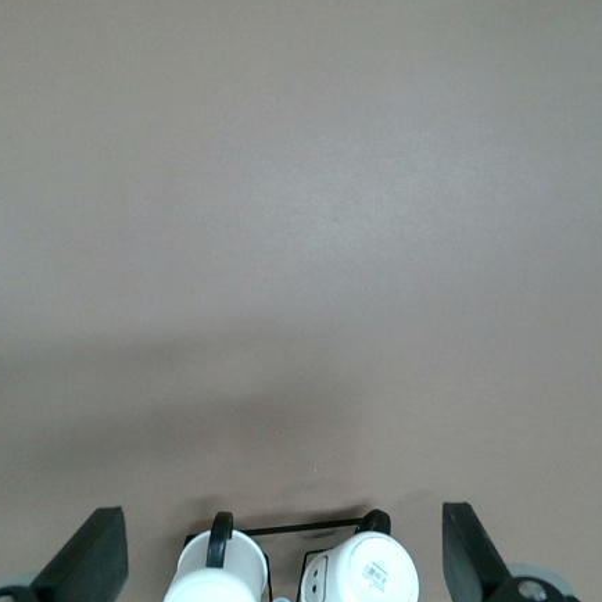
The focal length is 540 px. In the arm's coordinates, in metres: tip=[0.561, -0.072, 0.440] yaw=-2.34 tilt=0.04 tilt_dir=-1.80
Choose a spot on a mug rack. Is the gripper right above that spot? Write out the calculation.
Mug rack: pixel (375, 520)
Spot straight below the gripper: (292, 335)
Gap right in the image ≈ 0.084 m
Gap up in the image ≈ -0.193 m
Image right, in the arm's axes = (cos(yaw), sin(yaw)) = (cos(-2.34), sin(-2.34)) = (-0.696, -0.718)
Image up, in the arm's axes = (-sin(yaw), cos(yaw)) = (0.718, -0.696)
Move = gap right × image right + gap up × image up = 0.084 × (-0.696, -0.718) + (-0.193) × (0.718, -0.696) = (-0.197, 0.074) m
Goal = tip + move = (0.561, -0.072) + (-0.197, 0.074) = (0.364, 0.002) m
Length of the move = √((-0.197)² + 0.074²) = 0.210 m
Lined up (within 0.02 m)? 0.210 ≥ 0.02, so no
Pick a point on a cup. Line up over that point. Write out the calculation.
Cup: pixel (214, 594)
Spot straight below the gripper: (292, 335)
Gap right in the image ≈ -0.073 m
Gap up in the image ≈ -0.215 m
Image right, in the arm's axes = (cos(yaw), sin(yaw)) = (cos(-2.34), sin(-2.34)) = (-0.696, -0.718)
Image up, in the arm's axes = (-sin(yaw), cos(yaw)) = (0.718, -0.696)
Move = gap right × image right + gap up × image up = -0.073 × (-0.696, -0.718) + (-0.215) × (0.718, -0.696) = (-0.104, 0.202) m
Goal = tip + move = (0.561, -0.072) + (-0.104, 0.202) = (0.457, 0.130) m
Length of the move = √((-0.104)² + 0.202²) = 0.227 m
Lined up before the move (within 0.02 m)? 0.227 ≥ 0.02, so no
